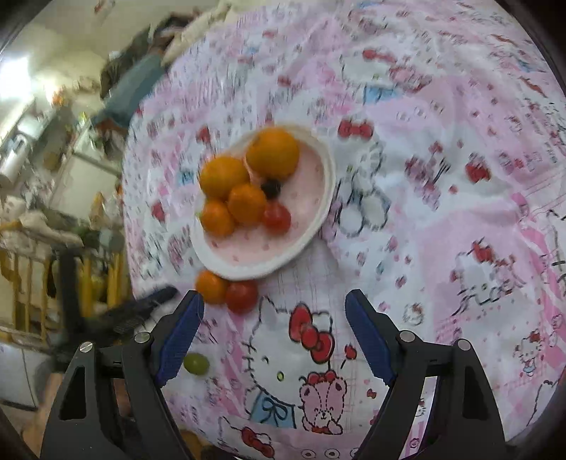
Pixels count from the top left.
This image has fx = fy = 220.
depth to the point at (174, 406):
21.9cm
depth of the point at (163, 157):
39.4cm
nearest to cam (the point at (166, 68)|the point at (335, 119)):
the point at (335, 119)
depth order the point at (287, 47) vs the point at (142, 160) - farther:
the point at (142, 160)
